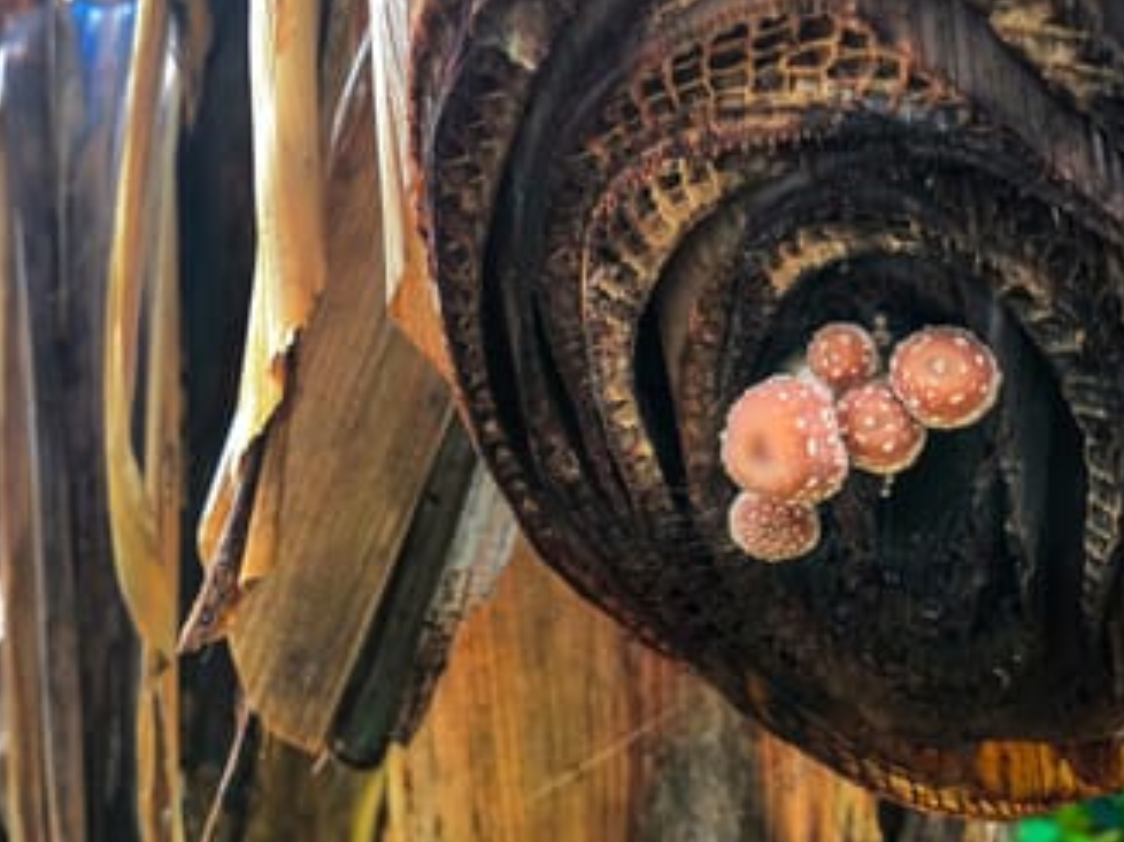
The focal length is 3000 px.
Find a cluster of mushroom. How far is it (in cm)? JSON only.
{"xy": [843, 426], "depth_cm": 45.0}
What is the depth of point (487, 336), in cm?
47.8
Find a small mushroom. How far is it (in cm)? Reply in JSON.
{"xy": [784, 439], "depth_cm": 44.8}
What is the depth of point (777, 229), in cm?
45.5
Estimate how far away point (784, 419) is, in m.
0.448
